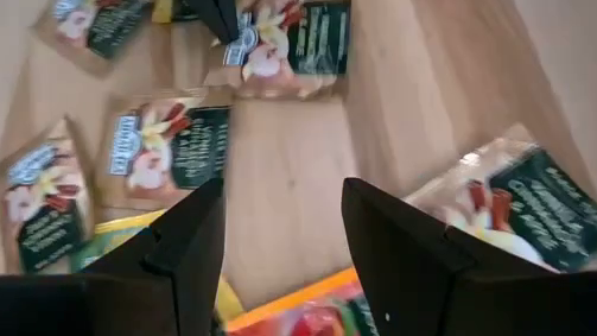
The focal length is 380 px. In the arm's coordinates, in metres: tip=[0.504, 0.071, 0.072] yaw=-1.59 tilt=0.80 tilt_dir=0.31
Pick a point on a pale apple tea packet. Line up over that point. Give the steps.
Pale apple tea packet: at (164, 150)
Going straight down, the gripper lands at: (326, 223)
Error right in the image ≈ -0.081 m
Error up in the image ≈ 0.039 m
Image right, in the arm's axes = (cos(yaw), sin(yaw)) = (cos(-1.59), sin(-1.59)) = (-0.019, -1.000)
Image up, in the arm's axes = (-sin(yaw), cos(yaw)) = (1.000, -0.019)
Move = error right · image right + error up · image up = -0.081 · (-0.019, -1.000) + 0.039 · (1.000, -0.019) = (0.041, 0.080) m
Goal = tip + move = (0.504, 0.071) + (0.041, 0.080) = (0.545, 0.151) m
Distance to move = √(0.041² + 0.080²) = 0.090 m
Lined up before the move (within 0.02 m)? 0.090 ≥ 0.02, so no
